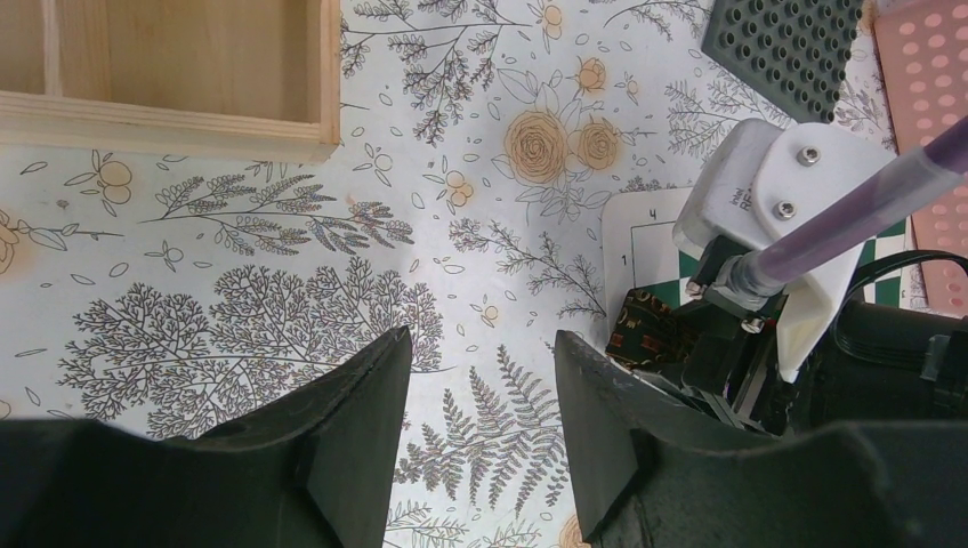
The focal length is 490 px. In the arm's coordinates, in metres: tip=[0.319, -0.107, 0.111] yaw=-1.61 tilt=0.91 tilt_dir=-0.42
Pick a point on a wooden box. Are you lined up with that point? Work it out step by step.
Wooden box: pixel (162, 77)
Going straight down, the gripper lands at: (392, 306)
Offset right in the picture ~ -0.093 m
Offset up in the picture ~ 0.095 m
Picture right, in the arm's axes = (cos(yaw), sin(yaw)) = (cos(-1.61), sin(-1.61)) = (-0.039, -0.999)
Picture up, in the arm's axes = (-sin(yaw), cos(yaw)) = (0.999, -0.039)
Move = offset right * picture right + offset up * picture up = -0.093 * (-0.039, -0.999) + 0.095 * (0.999, -0.039) = (0.099, 0.089) m
New position = tip + move = (0.319, -0.107) + (0.099, 0.089) = (0.418, -0.018) m
Length of the move = sqrt(0.099**2 + 0.089**2) = 0.133 m
Lined up (within 0.02 m)? 0.133 >= 0.02, so no
